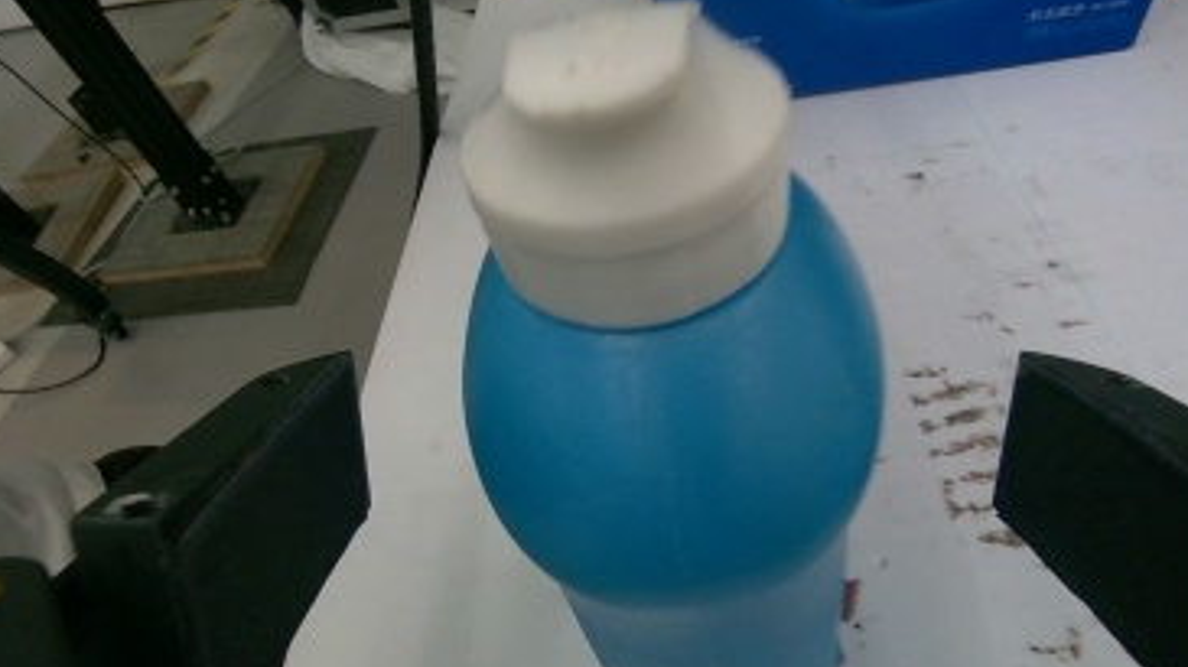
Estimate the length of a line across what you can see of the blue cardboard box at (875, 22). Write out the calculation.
Real size ≈ 21.3 cm
Edge pixels: (720, 22), (1140, 22)
Size in pixels = 1140 − 720 = 420 px
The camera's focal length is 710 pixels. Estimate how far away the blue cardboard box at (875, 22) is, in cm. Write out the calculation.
Depth = focal length × real size ÷ size in pixels = 710 × 21.3 ÷ 420 = 36.0 cm
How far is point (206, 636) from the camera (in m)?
0.06
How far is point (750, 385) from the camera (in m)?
0.07
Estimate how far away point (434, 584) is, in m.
0.24
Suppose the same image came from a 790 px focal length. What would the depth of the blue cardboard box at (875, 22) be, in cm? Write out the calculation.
Depth = focal length × real size ÷ size in pixels = 790 × 21.3 ÷ 420 = 40.1 cm
